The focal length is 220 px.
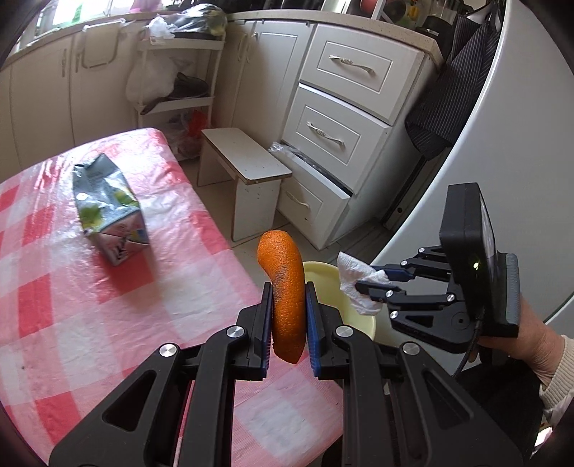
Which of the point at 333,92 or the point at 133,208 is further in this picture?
the point at 333,92

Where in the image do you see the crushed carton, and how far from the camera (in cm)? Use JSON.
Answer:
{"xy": [107, 208], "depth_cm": 14.6}

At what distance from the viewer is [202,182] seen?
906 millimetres

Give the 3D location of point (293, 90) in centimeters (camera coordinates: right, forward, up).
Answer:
(2.5, 60.8, 46.1)

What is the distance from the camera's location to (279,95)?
654 mm

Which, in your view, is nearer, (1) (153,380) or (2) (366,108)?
(1) (153,380)

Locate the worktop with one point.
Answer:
(53, 306)

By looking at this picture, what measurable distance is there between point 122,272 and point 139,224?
4.4cm

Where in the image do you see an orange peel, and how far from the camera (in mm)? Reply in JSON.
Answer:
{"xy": [285, 295], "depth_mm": 108}

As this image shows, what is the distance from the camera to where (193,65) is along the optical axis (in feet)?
2.64

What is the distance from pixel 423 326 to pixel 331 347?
102 mm

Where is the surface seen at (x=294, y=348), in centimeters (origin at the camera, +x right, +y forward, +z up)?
(0.4, 9.5, -5.4)

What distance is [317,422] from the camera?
0.11m

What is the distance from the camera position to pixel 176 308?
0.476 ft

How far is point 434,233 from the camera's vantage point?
11.06 inches

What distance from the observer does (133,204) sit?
0.15 metres

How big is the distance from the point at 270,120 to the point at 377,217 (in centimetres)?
75.4

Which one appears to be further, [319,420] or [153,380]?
[319,420]

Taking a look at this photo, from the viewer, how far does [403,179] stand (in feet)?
3.04

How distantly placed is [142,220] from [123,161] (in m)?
0.17
